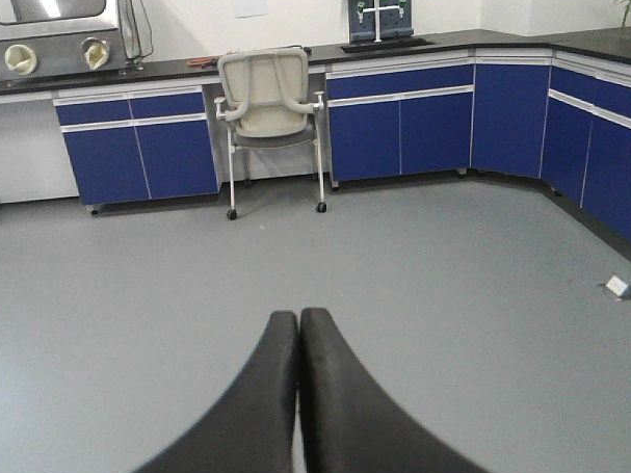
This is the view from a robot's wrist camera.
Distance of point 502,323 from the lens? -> From the viewpoint of this photo, point 502,323 is 5.7 ft away.
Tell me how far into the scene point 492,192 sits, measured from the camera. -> From the viewpoint of this photo, point 492,192 is 9.1 ft away.
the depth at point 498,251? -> The z-distance from the camera to point 498,251 is 7.2 ft.
